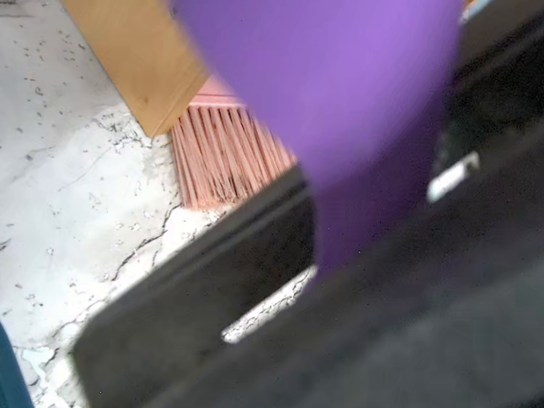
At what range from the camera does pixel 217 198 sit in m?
0.272

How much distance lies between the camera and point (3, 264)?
22.1cm

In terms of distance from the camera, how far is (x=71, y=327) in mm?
223

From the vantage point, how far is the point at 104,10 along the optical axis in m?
0.260

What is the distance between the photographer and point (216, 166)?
282 millimetres

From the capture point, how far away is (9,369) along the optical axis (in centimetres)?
14.9

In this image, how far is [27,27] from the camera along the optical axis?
26.6cm

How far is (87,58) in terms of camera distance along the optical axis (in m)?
0.277
